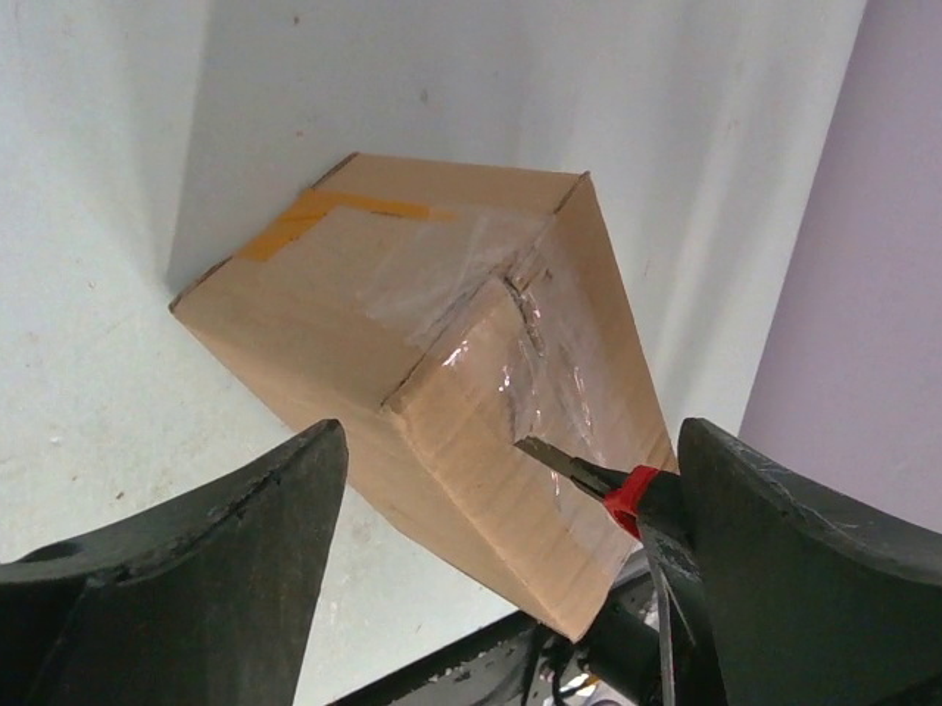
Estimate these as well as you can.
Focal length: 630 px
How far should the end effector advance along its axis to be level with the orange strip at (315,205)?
4.5 inches forward.
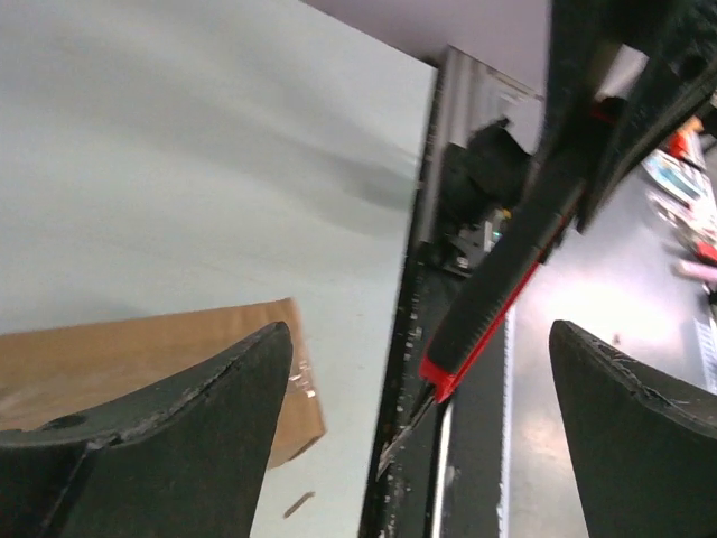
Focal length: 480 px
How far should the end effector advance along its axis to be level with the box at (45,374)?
1.6 inches forward.
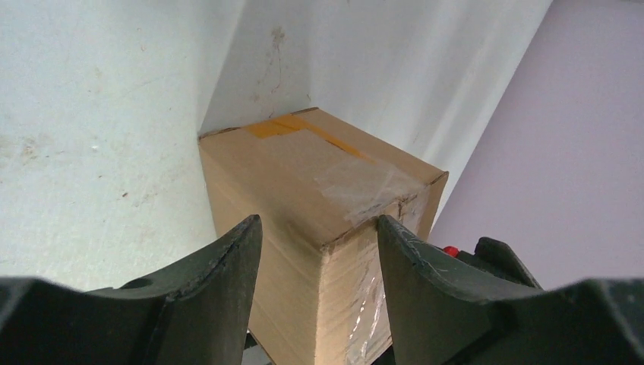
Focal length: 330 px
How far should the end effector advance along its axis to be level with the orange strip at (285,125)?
3.7 inches forward.
